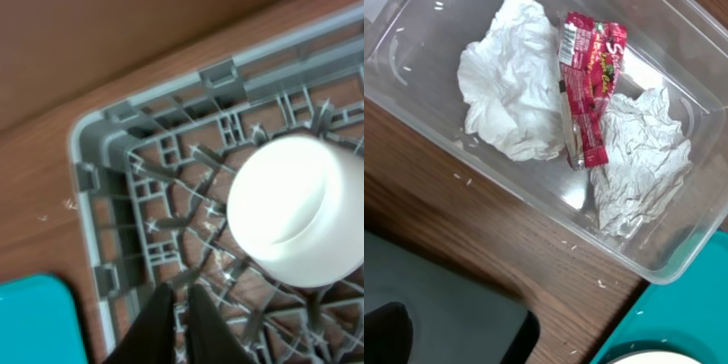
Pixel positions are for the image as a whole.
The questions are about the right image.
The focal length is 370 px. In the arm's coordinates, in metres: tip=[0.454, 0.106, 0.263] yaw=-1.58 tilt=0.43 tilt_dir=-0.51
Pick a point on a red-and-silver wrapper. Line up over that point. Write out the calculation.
Red-and-silver wrapper: at (588, 86)
Spot straight below the gripper: (526, 207)
Error right in the image: about 0.053 m
Error up in the image: about 0.111 m
Image right, in the arm's axes = (cos(yaw), sin(yaw)) = (cos(-1.58), sin(-1.58)) = (-0.009, -1.000)
Image up, in the arm's axes = (-sin(yaw), cos(yaw)) = (1.000, -0.009)
Move = error right * image right + error up * image up = 0.053 * (-0.009, -1.000) + 0.111 * (1.000, -0.009) = (0.111, -0.054) m
New position = tip + move = (0.454, 0.106) + (0.111, -0.054) = (0.565, 0.052) m
Length of the move = sqrt(0.111^2 + (-0.054)^2) = 0.123 m
Lined up already (within 0.02 m)? 0.123 >= 0.02, so no
